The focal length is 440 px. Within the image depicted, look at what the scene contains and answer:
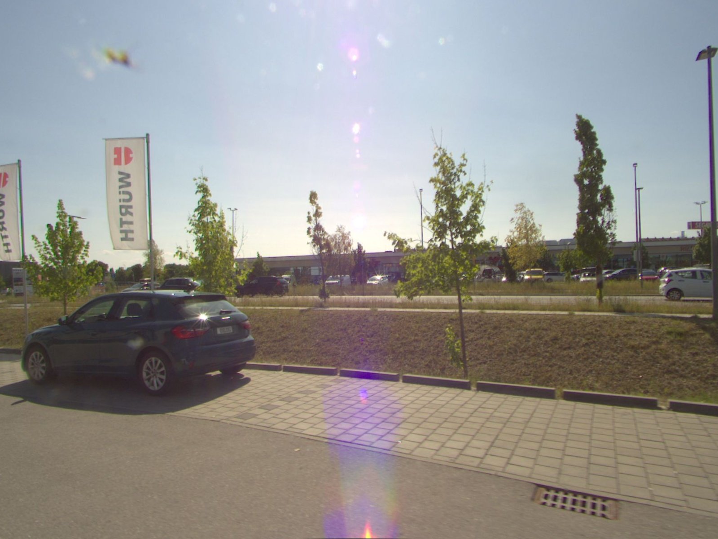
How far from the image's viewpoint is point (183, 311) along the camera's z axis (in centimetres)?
621

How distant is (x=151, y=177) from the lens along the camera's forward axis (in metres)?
15.9

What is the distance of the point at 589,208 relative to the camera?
16667 millimetres

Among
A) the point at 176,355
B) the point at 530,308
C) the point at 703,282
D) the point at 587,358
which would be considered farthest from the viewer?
the point at 703,282

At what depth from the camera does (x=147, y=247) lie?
16004 millimetres

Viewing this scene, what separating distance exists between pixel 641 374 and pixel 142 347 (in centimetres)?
1087

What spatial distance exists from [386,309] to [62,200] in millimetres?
13092

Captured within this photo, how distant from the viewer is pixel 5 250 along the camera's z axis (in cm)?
1880

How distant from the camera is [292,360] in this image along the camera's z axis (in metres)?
14.3

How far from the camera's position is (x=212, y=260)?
44.6 feet

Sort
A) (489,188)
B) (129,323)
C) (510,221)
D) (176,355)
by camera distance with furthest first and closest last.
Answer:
1. (510,221)
2. (489,188)
3. (129,323)
4. (176,355)

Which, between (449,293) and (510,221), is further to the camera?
(510,221)

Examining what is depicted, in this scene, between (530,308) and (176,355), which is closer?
(176,355)

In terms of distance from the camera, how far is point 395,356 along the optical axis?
1352cm

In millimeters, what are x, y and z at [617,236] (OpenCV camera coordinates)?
(9706, -1195, 16588)

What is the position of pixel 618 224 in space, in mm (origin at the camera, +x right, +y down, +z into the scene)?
(9783, -1613, 16719)

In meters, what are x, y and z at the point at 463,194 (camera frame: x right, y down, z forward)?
(2.54, -1.75, 10.73)

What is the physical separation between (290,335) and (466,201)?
802cm

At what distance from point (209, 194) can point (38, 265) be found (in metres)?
6.85

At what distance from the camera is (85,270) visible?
16288mm

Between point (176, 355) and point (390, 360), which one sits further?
point (390, 360)

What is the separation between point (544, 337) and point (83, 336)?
1130 cm

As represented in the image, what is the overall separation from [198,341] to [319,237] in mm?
16785
